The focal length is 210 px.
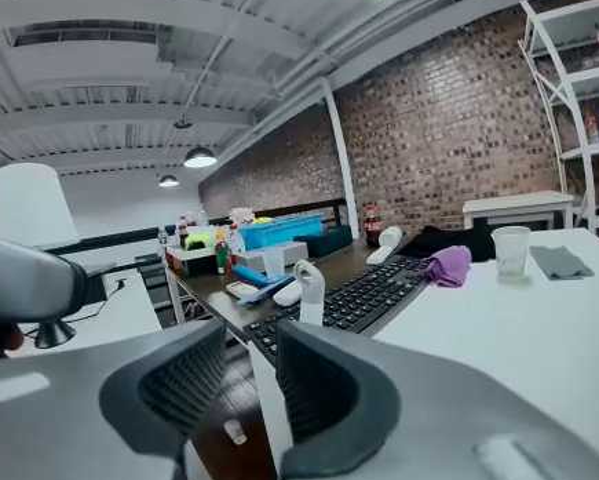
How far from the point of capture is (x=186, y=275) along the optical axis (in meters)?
0.752

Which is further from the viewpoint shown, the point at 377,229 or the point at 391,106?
the point at 391,106

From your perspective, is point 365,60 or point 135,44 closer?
point 135,44

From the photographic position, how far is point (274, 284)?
499 mm

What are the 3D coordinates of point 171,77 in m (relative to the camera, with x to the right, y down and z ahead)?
(-1.585, -2.135, 1.896)

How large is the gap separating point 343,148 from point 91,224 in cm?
511.6

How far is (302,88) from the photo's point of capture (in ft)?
8.270

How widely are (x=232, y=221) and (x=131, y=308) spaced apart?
40.56 inches

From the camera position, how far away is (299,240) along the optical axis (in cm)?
84.9

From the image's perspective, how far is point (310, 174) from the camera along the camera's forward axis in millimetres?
2964

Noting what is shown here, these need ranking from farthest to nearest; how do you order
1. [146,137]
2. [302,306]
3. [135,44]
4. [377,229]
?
[146,137], [135,44], [377,229], [302,306]

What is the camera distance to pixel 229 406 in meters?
0.906

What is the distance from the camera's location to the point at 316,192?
2.962 meters

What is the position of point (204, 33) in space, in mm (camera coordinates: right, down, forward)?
(-874, -2157, 1406)

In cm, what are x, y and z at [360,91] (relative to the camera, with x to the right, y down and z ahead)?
(80.8, -174.1, 217.7)

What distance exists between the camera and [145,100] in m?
2.094

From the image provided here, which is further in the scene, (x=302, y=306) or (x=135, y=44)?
(x=135, y=44)

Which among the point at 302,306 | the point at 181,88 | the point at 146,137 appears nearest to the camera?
the point at 302,306

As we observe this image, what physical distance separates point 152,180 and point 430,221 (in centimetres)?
532.8

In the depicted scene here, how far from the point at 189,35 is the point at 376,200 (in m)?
2.785

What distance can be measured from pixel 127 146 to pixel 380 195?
4850 mm

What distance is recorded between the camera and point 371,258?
0.627m

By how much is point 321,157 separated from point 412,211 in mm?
1355
